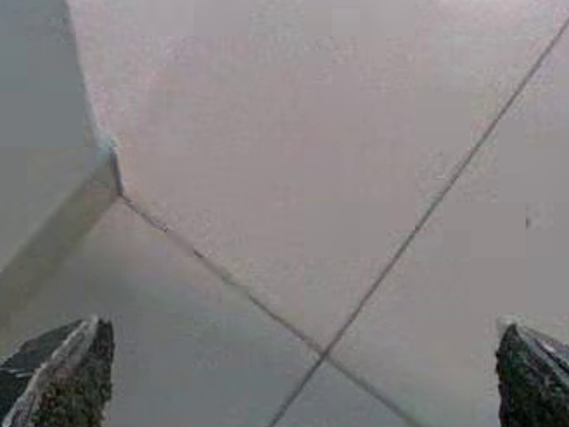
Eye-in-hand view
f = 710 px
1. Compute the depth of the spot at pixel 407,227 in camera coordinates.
Approx. 31.4 inches.
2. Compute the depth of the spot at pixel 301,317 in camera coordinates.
Approx. 29.6 inches.
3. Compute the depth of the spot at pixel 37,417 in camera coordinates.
Approx. 3.2 inches.
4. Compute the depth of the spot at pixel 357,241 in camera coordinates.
Approx. 31.0 inches.
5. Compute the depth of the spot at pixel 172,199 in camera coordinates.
Approx. 30.7 inches.
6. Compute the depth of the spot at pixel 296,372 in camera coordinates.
Approx. 28.7 inches.
